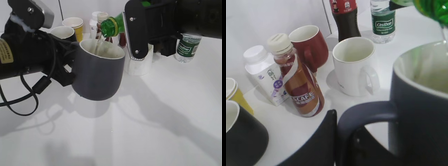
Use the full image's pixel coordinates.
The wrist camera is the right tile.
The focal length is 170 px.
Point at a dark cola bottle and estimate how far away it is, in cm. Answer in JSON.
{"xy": [345, 19], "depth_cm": 40.1}
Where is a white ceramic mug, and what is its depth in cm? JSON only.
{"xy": [355, 66], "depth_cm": 29.2}
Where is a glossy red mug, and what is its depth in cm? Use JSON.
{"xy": [311, 45], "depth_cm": 39.9}
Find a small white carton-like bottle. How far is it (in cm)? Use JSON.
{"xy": [265, 74], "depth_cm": 32.5}
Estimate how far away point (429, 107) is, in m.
0.069
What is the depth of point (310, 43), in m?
0.398
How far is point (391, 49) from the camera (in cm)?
43.4
